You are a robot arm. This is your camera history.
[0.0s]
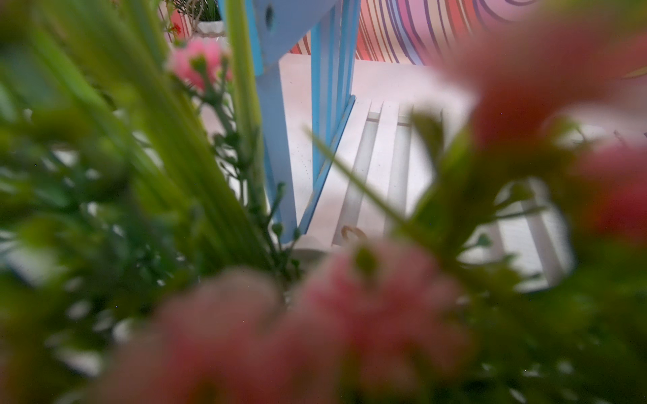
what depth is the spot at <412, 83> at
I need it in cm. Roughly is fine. ~33 cm
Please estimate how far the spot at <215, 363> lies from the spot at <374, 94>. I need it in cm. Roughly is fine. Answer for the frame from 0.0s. ~34 cm
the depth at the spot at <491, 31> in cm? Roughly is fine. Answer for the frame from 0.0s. ~35 cm
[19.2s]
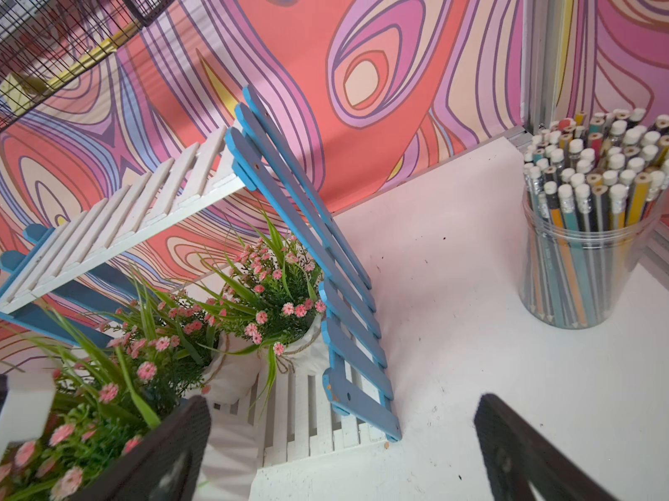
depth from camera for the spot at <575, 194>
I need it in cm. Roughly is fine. ~18 cm
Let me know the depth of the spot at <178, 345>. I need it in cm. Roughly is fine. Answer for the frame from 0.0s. ~5 cm
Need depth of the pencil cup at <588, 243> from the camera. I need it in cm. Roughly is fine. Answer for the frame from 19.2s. ~20 cm
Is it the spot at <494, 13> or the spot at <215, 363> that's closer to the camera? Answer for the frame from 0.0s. The spot at <215, 363>
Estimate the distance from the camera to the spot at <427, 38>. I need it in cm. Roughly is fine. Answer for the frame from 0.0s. ~38 cm
